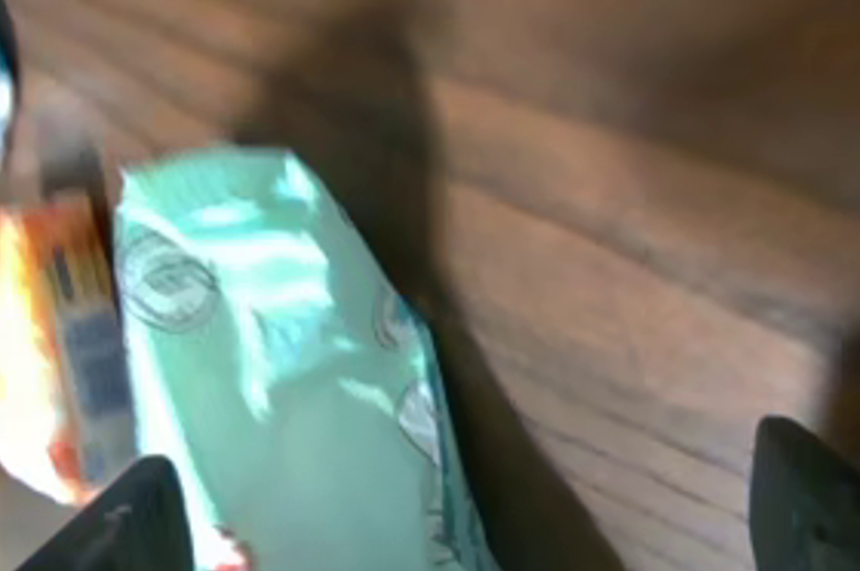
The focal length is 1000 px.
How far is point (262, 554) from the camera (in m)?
0.121
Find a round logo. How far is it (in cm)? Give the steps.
Position in the image: (164, 277)
Edges: (124, 263), (209, 306)
Size in pixels = √((209 - 124)² + (306 - 263)²) = 95 px
Physical size ≈ 1.4 cm
Distance = focal length × physical size / size in pixels = 1000 × 1.4 / 95 = 14.7 cm
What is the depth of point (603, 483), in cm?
12.4
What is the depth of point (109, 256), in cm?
25.1
